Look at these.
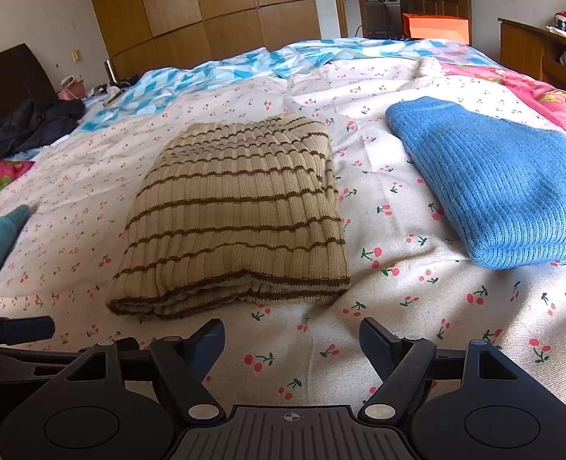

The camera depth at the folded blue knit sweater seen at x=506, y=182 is 17 cm.
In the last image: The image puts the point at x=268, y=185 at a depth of 24 cm.
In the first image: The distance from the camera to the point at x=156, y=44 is 191 cm.
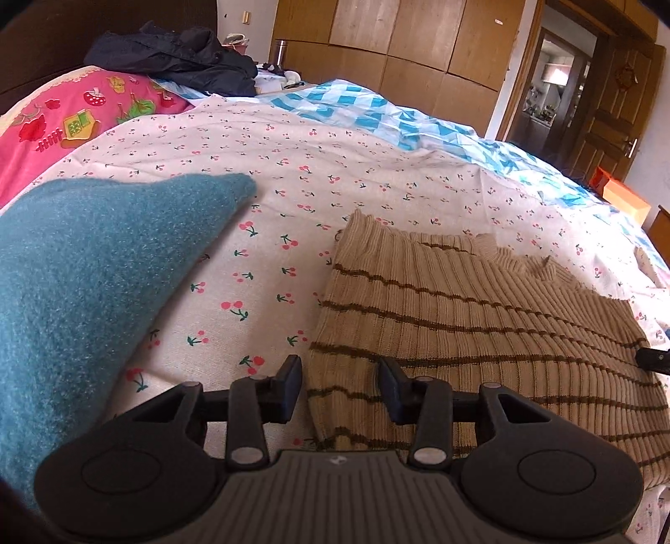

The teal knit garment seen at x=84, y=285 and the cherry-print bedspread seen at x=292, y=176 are 27 cm apart.
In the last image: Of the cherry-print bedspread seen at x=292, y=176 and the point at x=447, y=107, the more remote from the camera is the point at x=447, y=107.
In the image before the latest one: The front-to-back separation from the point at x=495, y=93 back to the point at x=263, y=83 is 25 cm.
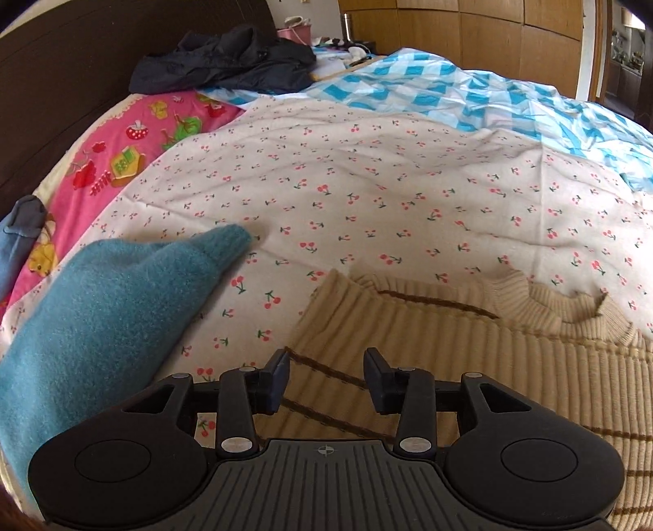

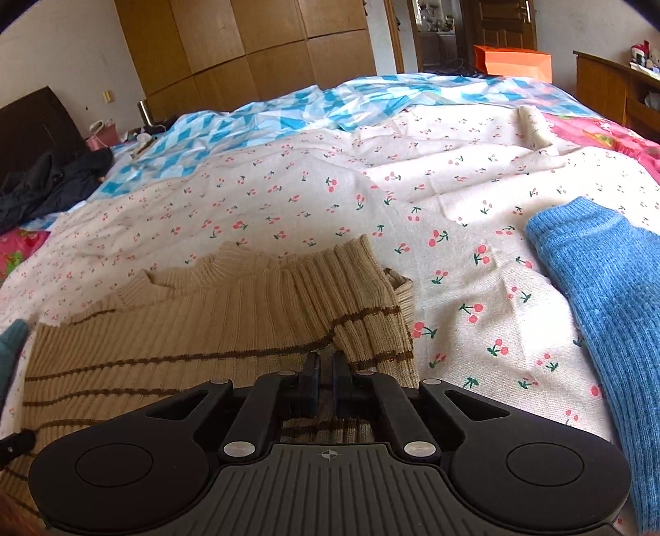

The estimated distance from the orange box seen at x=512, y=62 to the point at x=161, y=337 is 114 cm.
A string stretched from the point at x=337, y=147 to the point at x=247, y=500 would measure 47 cm.
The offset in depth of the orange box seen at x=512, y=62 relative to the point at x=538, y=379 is 54 cm.
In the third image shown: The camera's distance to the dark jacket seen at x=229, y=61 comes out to 55 cm.
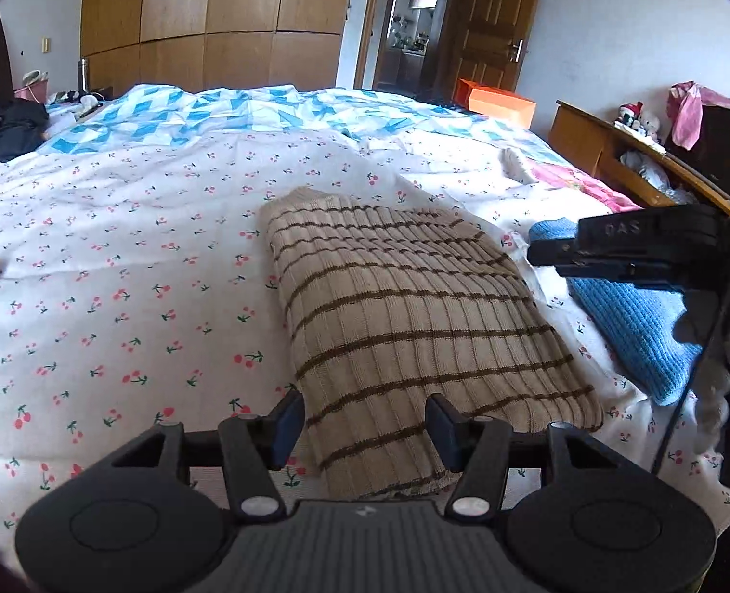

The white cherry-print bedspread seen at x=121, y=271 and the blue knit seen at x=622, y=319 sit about 44 cm from each other.
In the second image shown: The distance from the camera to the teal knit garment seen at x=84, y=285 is 11 cm.
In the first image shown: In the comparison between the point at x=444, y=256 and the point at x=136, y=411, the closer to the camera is the point at x=136, y=411.
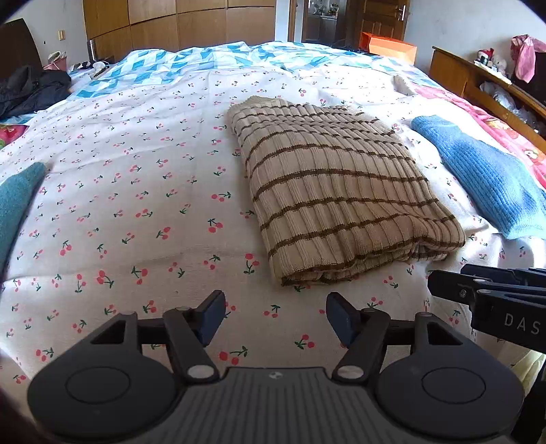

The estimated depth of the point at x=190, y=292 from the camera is 18 cm.
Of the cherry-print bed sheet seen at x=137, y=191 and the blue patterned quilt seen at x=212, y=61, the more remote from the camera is the blue patterned quilt.
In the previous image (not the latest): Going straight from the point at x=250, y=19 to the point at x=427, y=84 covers 226 cm.
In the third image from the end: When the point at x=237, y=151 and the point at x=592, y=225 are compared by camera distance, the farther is the point at x=237, y=151.
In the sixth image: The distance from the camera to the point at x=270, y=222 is 19 cm.
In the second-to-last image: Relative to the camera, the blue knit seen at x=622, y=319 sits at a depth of 26 cm.
